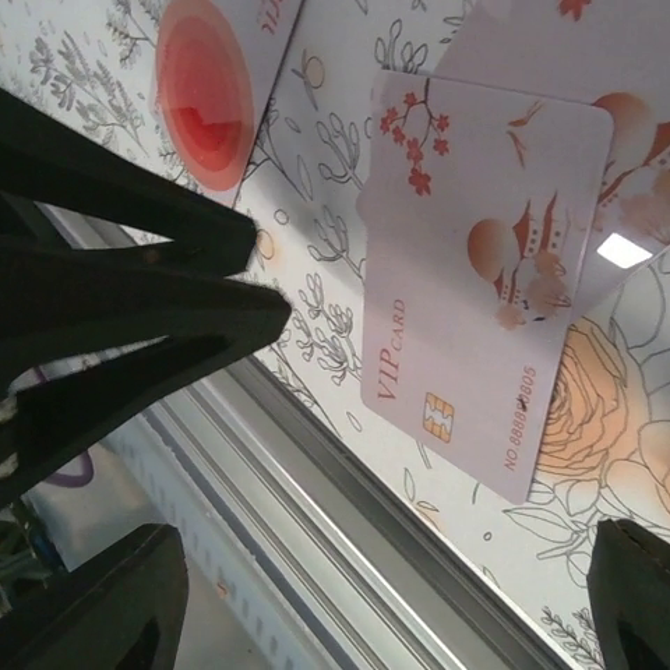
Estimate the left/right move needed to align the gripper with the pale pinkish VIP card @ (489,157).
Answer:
17 millimeters to the right
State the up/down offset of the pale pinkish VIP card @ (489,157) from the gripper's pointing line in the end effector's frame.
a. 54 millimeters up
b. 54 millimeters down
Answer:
a. 54 millimeters up
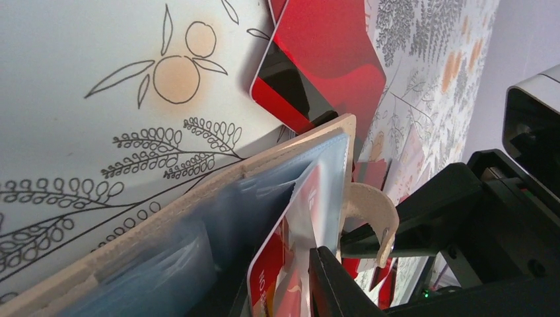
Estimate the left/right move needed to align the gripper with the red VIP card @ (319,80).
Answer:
12 millimeters to the right
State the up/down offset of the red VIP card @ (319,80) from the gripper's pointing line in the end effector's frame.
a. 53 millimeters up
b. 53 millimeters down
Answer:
a. 53 millimeters up
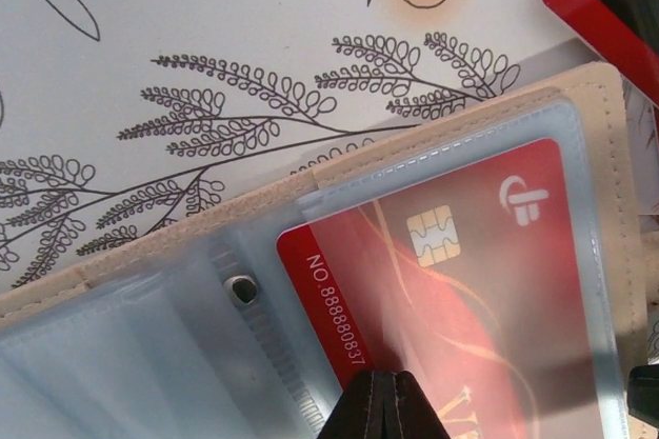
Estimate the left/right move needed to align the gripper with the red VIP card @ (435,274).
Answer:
9 millimeters to the right
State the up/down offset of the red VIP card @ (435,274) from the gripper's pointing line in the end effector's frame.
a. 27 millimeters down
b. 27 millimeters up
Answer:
b. 27 millimeters up
